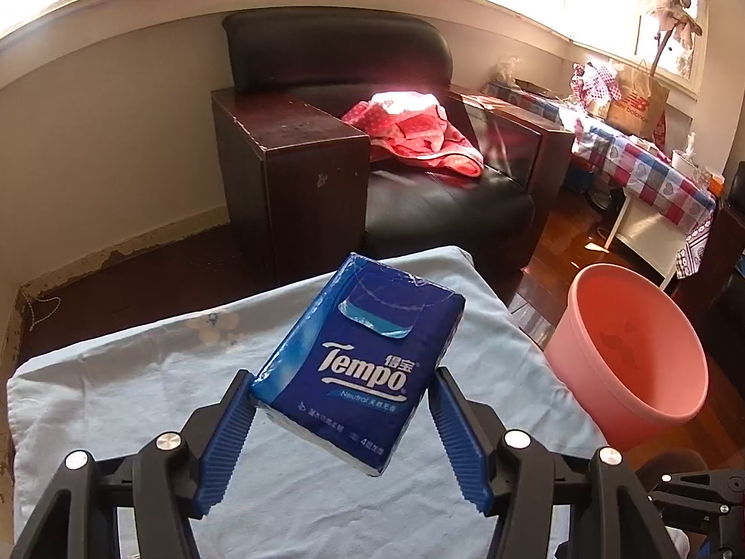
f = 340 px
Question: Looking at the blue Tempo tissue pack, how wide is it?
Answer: approx. 5.2 cm

